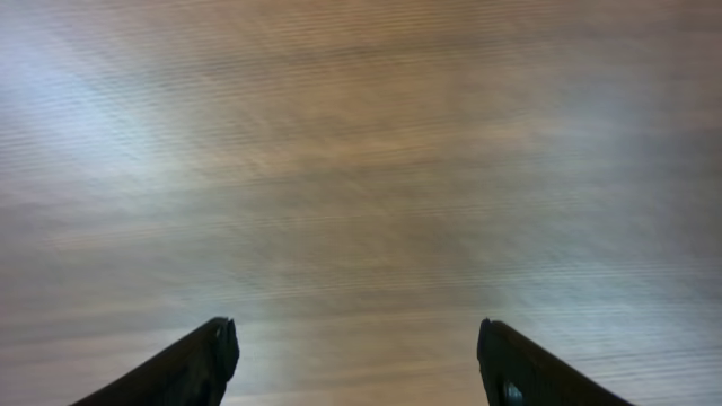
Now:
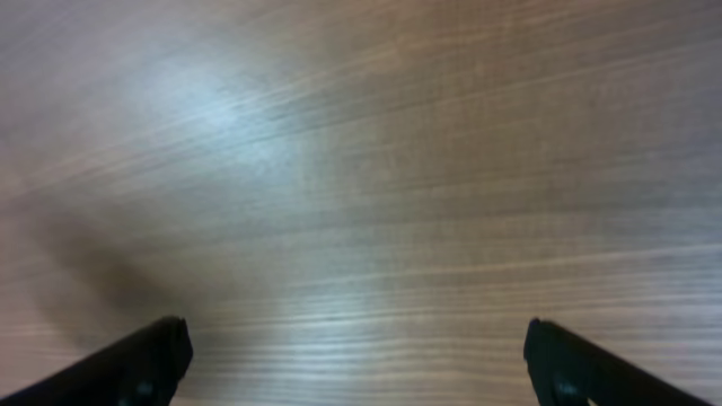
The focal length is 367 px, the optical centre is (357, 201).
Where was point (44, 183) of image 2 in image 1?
out of view
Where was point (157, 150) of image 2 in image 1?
[159, 194]
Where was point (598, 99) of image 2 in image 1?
[689, 205]
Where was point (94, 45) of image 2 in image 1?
[66, 28]
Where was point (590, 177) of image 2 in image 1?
[671, 271]
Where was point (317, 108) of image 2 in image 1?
[417, 174]
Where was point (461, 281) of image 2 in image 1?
hidden
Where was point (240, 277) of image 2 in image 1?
[266, 367]
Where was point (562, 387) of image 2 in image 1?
on the gripper
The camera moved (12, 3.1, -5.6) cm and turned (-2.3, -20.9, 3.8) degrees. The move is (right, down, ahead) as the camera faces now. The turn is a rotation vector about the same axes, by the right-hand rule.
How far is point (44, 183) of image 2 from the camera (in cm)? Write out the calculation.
In image 1: out of view, so can't triangulate
Depth by eye ~ 32.5 cm
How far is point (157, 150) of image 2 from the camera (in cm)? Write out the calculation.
In image 1: (159, 194)
Lens distortion: small
With the camera's turn undone = (159, 194) rotated by (2.3, 20.9, -3.8) degrees = (308, 188)
Disparity in x = 308 - 157 = 151 px
Pixels from centre = 308 - 357 = -49 px
Depth = (focal length * move right - pixels from centre * move ahead) / disparity = (367 * 12 - (-49) * (-5.6)) / 151 = (4404 - 274.4) / 151 = 4129.6 / 151 = 27.3 cm
